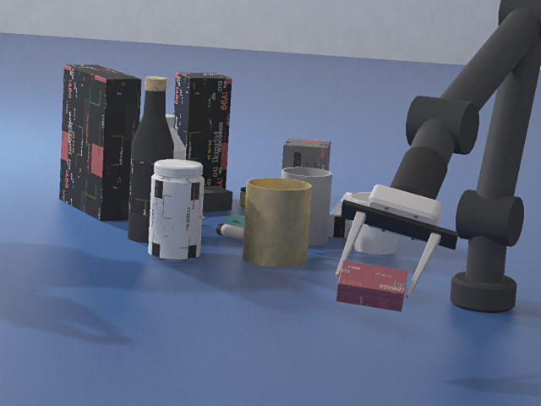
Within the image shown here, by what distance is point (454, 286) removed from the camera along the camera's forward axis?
6.698ft

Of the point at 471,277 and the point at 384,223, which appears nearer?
the point at 384,223

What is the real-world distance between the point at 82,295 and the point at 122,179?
17.97 inches

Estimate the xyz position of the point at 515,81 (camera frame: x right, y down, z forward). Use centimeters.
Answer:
(30.7, -15.2, 203.5)

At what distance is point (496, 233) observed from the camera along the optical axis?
2.006 m

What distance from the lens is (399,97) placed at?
13.335 ft

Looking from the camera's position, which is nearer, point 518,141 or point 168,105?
point 518,141

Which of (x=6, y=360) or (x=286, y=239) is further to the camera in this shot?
(x=286, y=239)

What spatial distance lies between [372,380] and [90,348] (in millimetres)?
311

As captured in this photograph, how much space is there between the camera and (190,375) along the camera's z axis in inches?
66.65

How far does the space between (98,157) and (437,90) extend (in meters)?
1.981

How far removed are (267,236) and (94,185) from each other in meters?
0.360

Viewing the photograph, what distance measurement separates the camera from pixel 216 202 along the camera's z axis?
2535 millimetres

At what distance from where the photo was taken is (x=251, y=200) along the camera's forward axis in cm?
219.7

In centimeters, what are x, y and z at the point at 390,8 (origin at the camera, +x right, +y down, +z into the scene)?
(36.6, -59.2, 492.5)

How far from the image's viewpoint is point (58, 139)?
122.64 inches

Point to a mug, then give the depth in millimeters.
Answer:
[276,222], 2184 millimeters

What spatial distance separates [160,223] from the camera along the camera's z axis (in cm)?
217.5
